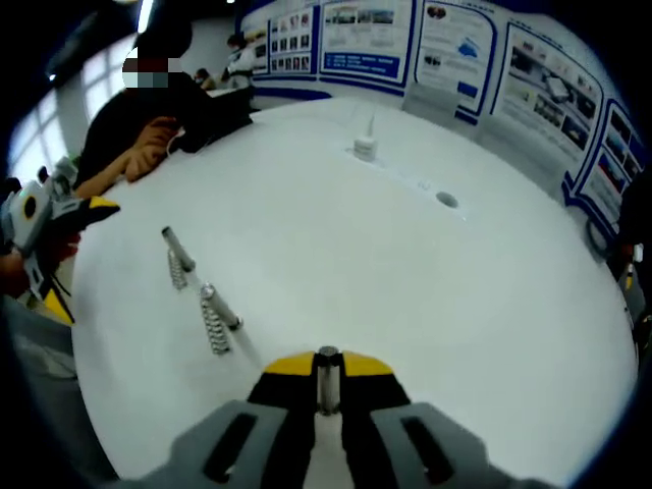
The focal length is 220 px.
Quick one: depth of point [296, 345], in centimeters? Roughly is fine. Tell me briefly. -> Estimated at 16 cm.
From the camera, how far is point [373, 91], in centimeters? Roughly is fine. Tell me briefly. -> 175 cm or so.
Which is closer to the camera if you compare point [365, 94] and point [167, 241]? Answer in a sentence. -> Pretty sure it's point [167, 241].
Guess how far point [367, 274] is from the lens. Use centimeters. Roughly is fine. Tell me briefly. -> Roughly 21 cm from the viewpoint.
How far away from the viewer does point [277, 120] sit, in centimeters? Roughly is fine. Answer in a sentence. -> It's roughly 53 cm from the lens.
